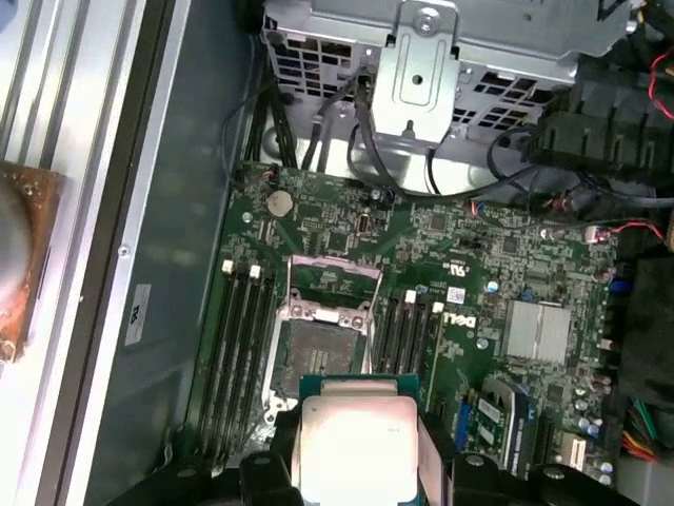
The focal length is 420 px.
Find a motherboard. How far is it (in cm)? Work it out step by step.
Position in the image: (340, 278)
Edge pixels: (208, 306), (609, 376)
Size in the image = sqrt((609 - 208)**2 + (376 - 306)**2) = 407 px
True size ~ 30.9 cm
Depth = focal length * true size / size in the image = 420 * 30.9 / 407 = 31.9 cm
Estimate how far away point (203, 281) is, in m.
0.307
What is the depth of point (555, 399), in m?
0.316
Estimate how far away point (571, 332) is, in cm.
32.0
